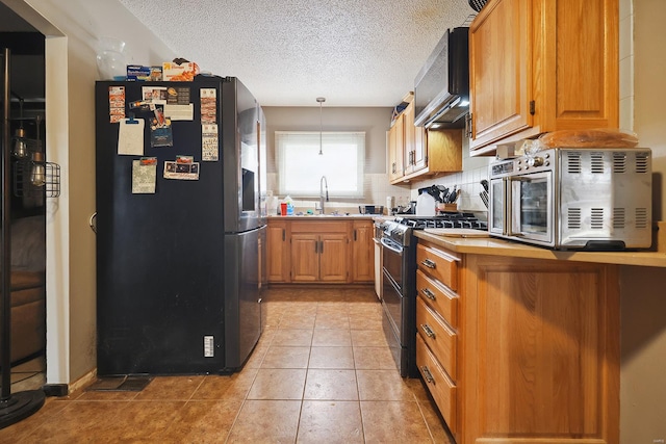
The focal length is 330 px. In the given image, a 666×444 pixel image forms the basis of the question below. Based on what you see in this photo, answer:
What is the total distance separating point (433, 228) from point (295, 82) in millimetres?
2518

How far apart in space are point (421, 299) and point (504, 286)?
58 centimetres

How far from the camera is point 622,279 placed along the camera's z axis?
1217 mm

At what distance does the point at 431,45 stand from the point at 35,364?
3.64 meters

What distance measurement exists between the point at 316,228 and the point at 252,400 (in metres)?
2.40

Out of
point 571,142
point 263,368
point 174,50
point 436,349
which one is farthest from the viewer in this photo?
point 174,50

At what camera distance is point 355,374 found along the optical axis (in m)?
1.99

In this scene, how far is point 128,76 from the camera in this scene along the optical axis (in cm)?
197

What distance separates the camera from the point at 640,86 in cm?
120

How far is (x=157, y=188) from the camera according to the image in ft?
6.39

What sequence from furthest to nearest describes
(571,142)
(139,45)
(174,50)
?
1. (174,50)
2. (139,45)
3. (571,142)

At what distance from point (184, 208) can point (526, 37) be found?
1877mm

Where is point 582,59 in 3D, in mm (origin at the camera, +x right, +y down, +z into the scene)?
(978, -637, 1308)

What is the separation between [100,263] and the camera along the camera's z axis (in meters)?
1.94

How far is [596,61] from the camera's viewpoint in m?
1.30

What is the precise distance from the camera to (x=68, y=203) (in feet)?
5.78

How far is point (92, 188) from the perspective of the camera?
194 cm

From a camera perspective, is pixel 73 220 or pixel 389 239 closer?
pixel 73 220

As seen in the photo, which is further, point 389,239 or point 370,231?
point 370,231

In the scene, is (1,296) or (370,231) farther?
(370,231)

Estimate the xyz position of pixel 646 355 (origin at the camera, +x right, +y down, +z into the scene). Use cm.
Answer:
(109, 46, 116)

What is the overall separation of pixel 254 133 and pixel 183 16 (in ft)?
3.40

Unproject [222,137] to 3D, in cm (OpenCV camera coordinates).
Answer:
(-65, -49, 194)
